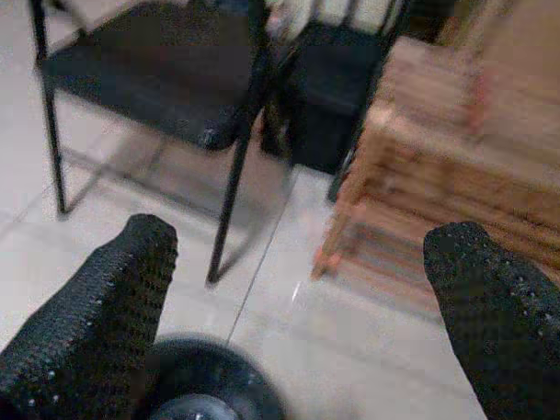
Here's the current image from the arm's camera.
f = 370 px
Query: What's the range from the camera to pixel [165, 152]?
Result: approx. 97.4 centimetres
Query: Camera-to-pixel [451, 250] range?
Result: approx. 8.9 centimetres
Query: how far away is pixel [326, 370] from pixel [262, 216]
Result: approx. 36.9 centimetres
Query: What is the distance between the camera and pixel [236, 397]?
Result: approx. 57.5 centimetres
Query: Give me the depth of pixel [262, 216].
Result: approx. 89.5 centimetres
Query: What's the z-distance of pixel [104, 218] from the camera?
Result: approx. 84.1 centimetres
Query: Which is further into the scene, pixel [167, 284] or pixel [326, 370]?
Result: pixel [326, 370]
